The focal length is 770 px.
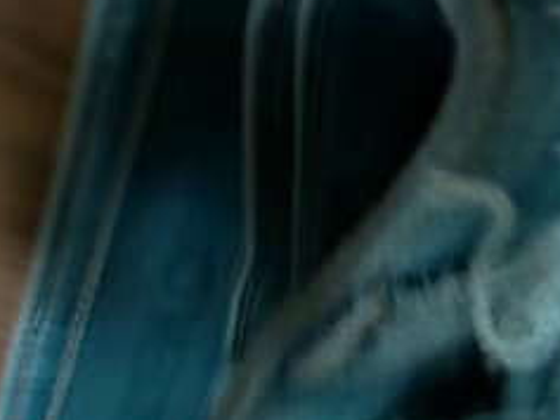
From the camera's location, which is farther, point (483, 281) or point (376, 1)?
point (483, 281)

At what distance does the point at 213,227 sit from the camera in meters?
0.121

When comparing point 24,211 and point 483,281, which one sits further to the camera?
point 483,281

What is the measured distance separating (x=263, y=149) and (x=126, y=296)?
33 millimetres

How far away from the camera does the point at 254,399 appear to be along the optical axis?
0.461 feet

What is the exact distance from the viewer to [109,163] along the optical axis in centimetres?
11.1

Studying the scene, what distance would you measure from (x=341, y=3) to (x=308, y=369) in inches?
2.61

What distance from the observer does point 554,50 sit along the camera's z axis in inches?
4.65

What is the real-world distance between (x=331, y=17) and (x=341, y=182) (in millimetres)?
28

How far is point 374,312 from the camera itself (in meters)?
0.136

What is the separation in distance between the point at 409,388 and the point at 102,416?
0.185 ft

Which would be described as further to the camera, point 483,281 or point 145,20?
point 483,281

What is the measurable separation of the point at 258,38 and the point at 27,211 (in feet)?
0.138

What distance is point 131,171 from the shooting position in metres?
0.113

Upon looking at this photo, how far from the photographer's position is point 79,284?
122 millimetres

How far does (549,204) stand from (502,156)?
0.015 m

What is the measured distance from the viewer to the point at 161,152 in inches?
4.43

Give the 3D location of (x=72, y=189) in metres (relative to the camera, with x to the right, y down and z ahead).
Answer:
(-0.030, -0.003, 0.112)

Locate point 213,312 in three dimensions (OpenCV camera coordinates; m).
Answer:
(-0.011, 0.017, 0.130)

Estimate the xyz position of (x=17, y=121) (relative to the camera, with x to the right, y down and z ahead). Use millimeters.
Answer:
(-36, -12, 105)

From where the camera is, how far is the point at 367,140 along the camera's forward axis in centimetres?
12.0
